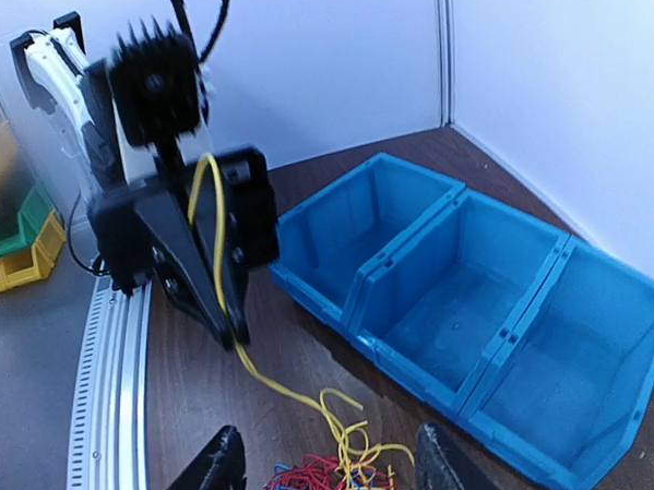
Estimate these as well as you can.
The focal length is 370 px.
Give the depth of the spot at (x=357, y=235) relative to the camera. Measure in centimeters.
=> About 58.3 centimeters
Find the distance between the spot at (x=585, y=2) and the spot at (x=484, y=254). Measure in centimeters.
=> About 41.7 centimeters
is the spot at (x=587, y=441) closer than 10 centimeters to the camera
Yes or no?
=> No
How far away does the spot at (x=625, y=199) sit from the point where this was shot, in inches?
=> About 17.1 inches
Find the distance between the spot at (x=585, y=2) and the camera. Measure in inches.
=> About 14.4 inches
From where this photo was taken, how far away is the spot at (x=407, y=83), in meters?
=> About 0.812 meters
